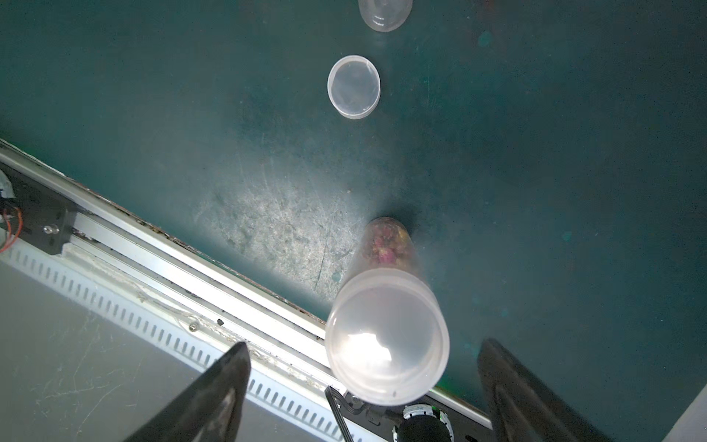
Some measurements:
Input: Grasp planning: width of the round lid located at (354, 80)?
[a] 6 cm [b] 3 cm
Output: a
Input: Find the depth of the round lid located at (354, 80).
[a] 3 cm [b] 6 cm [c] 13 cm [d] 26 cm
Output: d
